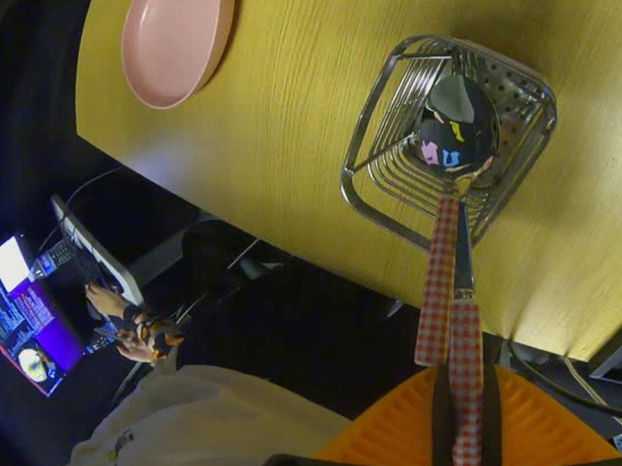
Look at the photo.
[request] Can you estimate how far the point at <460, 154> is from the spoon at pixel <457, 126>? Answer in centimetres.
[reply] 1.5
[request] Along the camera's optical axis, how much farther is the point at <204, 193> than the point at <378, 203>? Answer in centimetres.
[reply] 14.0
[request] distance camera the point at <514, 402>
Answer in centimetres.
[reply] 9.1
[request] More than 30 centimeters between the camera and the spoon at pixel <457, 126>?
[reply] Nope.
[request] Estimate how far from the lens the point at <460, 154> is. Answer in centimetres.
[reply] 15.5
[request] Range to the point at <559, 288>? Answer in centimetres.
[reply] 23.2
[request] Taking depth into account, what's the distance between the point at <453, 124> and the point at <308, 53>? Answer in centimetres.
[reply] 16.6
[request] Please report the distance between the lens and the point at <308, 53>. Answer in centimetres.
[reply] 26.2
